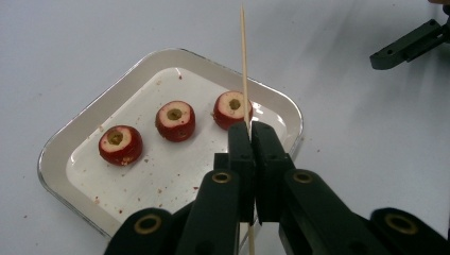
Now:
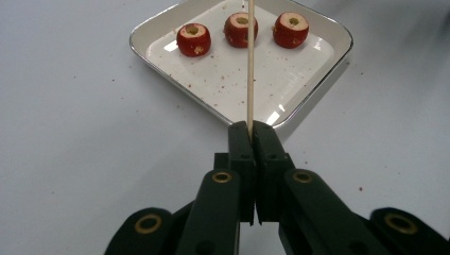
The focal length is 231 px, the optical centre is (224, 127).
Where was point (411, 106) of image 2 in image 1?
[374, 189]
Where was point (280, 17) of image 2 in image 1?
[219, 101]
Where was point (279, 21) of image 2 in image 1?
[218, 108]
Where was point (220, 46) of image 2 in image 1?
[154, 142]
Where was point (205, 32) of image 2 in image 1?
[131, 138]
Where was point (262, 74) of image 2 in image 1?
hidden
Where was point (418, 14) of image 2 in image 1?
[369, 57]
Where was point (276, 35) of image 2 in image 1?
[217, 121]
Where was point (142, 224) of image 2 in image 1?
on the gripper
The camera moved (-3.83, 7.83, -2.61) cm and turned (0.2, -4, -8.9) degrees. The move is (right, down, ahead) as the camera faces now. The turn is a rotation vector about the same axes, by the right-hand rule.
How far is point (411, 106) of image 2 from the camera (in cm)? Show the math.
In image 1: (374, 189)
Lens distortion: small
Without the rotation = (374, 189) rotated by (-0.2, 4, 8.9) degrees = (386, 218)
Parallax in y = 218 - 106 = 112 px
Pixels from centre = 218 - 127 = 91 px
Depth = (focal length × move down - pixels from centre × move ahead) / parallax = (231 × 7.83 - 91 × (-2.61)) / 112 = (1808.73 - (-237.51)) / 112 = 2046.24 / 112 = 18.3 cm
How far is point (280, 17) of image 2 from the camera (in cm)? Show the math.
In image 1: (219, 101)
Lens distortion: small
Without the rotation = (219, 101) rotated by (-0.2, 4, 8.9) degrees = (239, 103)
Parallax in y = 103 - 17 = 86 px
Pixels from centre = 103 - 127 = -24 px
Depth = (focal length × move down - pixels from centre × move ahead) / parallax = (231 × 7.83 - (-24) × (-2.61)) / 86 = (1808.73 - 62.64) / 86 = 1746.09 / 86 = 20.3 cm
